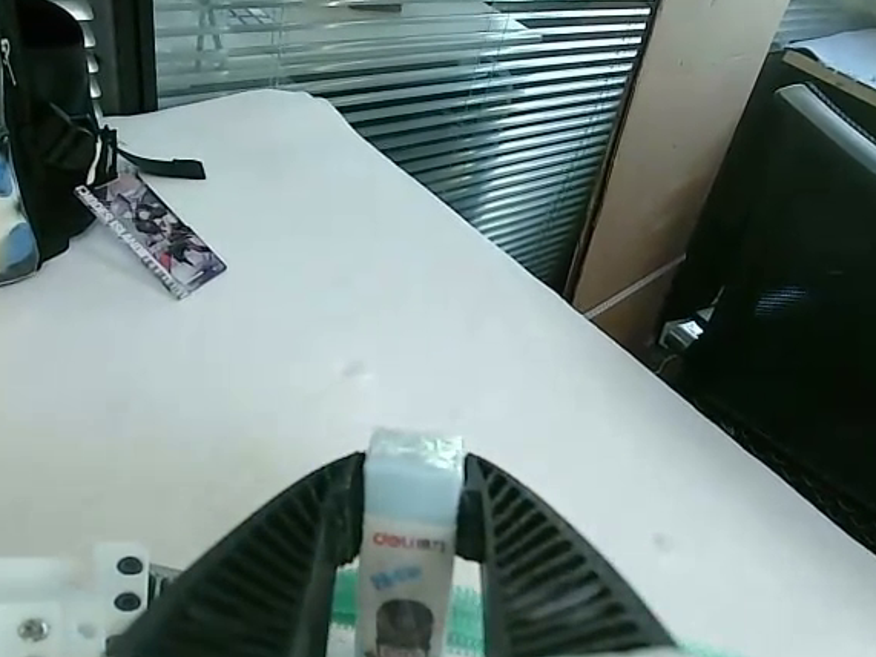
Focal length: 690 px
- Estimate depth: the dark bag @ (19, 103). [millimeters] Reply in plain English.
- Looks like 422mm.
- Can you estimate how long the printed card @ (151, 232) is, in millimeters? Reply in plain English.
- I'd say 101mm.
